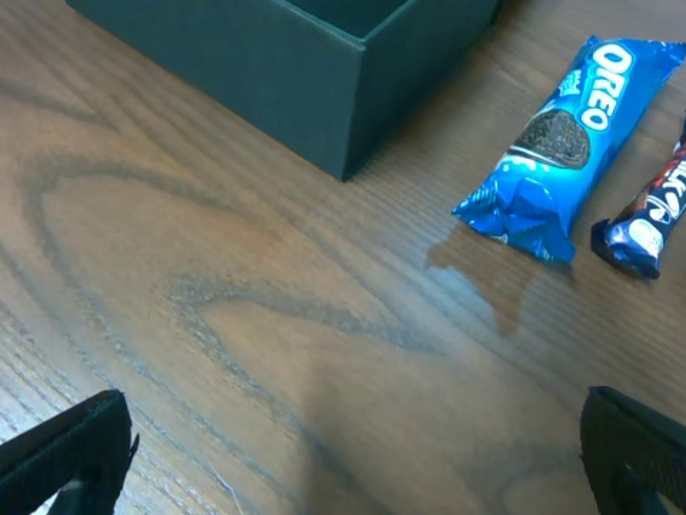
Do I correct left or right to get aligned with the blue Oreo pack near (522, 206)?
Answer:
Pretty sure it's right.
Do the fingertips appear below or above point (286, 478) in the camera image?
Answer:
In the camera image, the fingertips are above point (286, 478).
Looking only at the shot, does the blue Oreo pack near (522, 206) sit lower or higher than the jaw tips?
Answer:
The blue Oreo pack near (522, 206) is higher in the shot.
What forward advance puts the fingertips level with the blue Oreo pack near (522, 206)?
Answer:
The blue Oreo pack near (522, 206) is 12.3 cm ahead.
